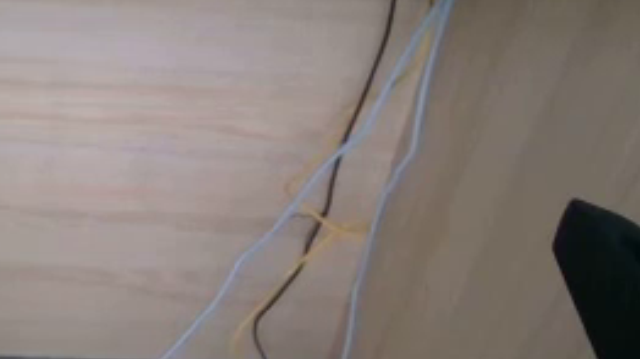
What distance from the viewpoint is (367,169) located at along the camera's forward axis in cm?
104.2

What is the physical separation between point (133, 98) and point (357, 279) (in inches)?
15.90

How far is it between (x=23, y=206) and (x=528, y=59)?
640 millimetres

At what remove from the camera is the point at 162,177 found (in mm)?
1023

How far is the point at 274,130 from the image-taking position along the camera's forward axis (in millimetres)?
996

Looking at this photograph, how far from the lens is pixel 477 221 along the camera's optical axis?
794 mm

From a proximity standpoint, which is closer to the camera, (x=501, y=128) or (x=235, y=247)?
(x=501, y=128)

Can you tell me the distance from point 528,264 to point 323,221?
42.9 centimetres

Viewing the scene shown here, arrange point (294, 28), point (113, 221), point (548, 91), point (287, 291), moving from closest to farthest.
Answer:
point (548, 91) → point (294, 28) → point (113, 221) → point (287, 291)

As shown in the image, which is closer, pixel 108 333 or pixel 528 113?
pixel 528 113

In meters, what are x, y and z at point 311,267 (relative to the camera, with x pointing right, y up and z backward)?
(-0.011, -0.123, -1.147)

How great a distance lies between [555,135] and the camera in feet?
2.199

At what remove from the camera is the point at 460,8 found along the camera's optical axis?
0.862m

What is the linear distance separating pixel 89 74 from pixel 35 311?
42.8 cm

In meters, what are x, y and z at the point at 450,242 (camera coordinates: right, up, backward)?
(0.129, -0.065, -0.849)

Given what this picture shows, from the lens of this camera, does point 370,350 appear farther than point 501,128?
Yes

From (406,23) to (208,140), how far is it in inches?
10.34

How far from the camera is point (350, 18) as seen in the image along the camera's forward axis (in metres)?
0.909

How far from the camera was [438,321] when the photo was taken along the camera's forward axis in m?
0.862

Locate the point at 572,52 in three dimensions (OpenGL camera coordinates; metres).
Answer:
(0.184, 0.091, -0.657)

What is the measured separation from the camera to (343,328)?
3.920 ft

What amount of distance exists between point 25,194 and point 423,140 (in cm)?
49.1

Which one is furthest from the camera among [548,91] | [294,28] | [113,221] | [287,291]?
[287,291]
